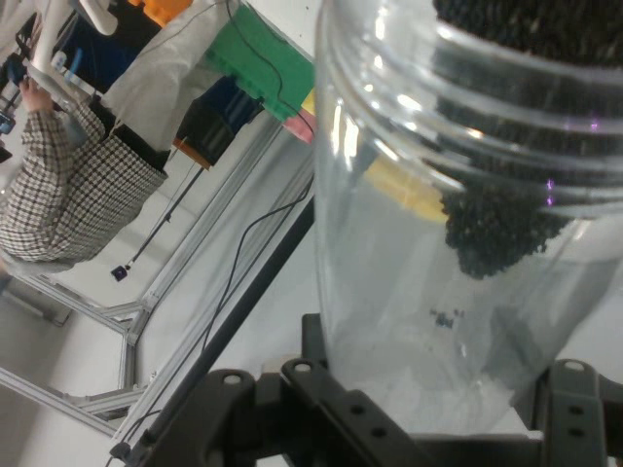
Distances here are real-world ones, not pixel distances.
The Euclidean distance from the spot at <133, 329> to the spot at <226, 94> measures 1.19 metres.
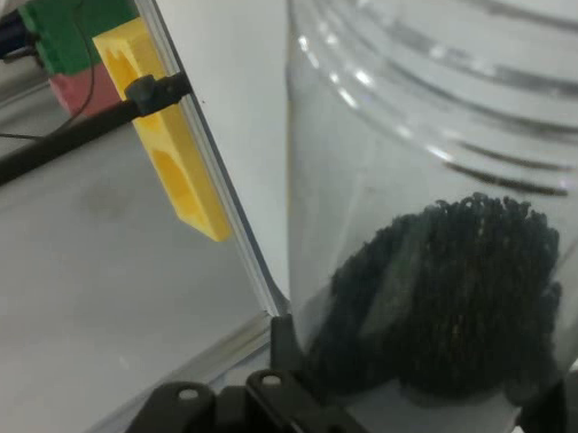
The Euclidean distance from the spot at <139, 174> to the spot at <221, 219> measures 0.85 metres.
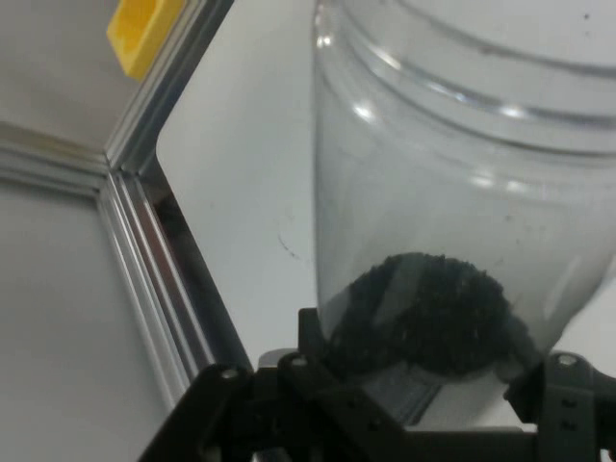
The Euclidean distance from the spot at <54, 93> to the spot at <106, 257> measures 0.41 metres.
